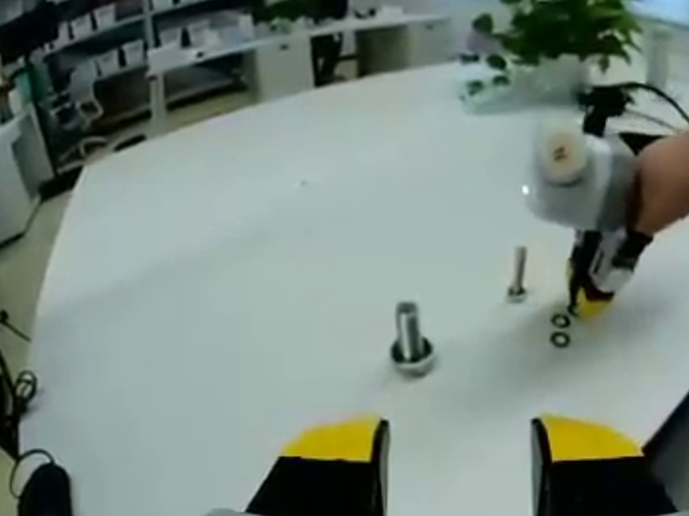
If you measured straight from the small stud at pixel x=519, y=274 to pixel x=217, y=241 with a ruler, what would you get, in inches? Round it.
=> ~16 in
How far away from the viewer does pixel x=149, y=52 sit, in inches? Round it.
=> ~96 in
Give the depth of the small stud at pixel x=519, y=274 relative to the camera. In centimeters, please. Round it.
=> ~38 cm
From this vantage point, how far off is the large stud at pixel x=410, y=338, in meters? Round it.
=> ~0.33 m
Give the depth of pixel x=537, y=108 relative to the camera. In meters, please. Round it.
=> ~0.87 m
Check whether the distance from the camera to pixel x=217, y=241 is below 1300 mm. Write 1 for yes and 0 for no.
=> 1
